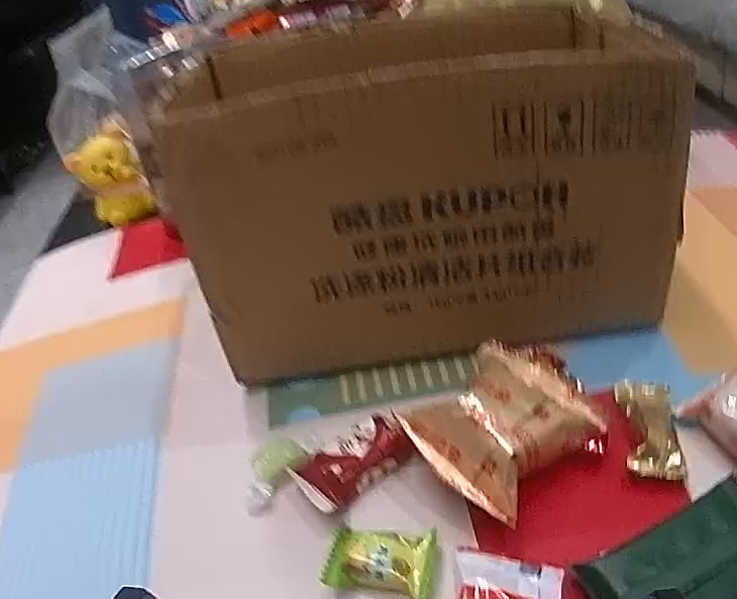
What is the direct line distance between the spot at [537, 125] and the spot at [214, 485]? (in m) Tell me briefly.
As the crow flies, the spot at [537, 125] to the spot at [214, 485] is 0.216 metres.
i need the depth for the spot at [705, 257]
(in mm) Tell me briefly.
The camera is separated from the spot at [705, 257] by 365 millimetres.
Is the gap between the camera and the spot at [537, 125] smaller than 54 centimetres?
yes
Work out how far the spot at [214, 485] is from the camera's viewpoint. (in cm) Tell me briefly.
The camera is separated from the spot at [214, 485] by 27.9 centimetres.
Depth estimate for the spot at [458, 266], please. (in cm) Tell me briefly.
Relative to the camera, the spot at [458, 266] sits at a depth of 28.3 centimetres.
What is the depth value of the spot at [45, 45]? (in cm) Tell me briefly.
Seen from the camera, the spot at [45, 45] lies at a depth of 181.3 centimetres.
